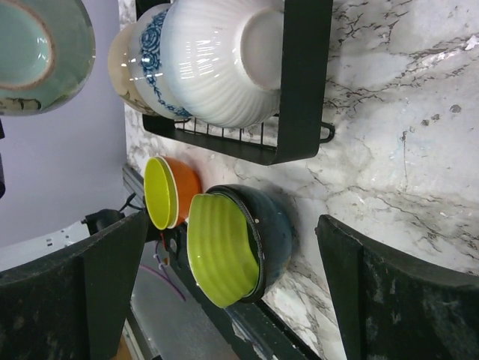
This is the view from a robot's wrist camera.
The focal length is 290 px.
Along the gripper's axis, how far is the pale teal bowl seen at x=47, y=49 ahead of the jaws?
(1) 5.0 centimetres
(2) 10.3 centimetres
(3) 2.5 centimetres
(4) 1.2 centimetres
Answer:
(2)
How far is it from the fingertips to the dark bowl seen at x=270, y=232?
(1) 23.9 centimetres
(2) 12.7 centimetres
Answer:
(2)
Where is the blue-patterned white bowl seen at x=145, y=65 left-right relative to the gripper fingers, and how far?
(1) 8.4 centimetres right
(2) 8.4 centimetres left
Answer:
(2)
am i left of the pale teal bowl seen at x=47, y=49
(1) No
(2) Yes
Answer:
(1)
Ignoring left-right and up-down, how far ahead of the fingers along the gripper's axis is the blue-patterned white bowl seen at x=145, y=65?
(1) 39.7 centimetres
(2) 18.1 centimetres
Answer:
(2)
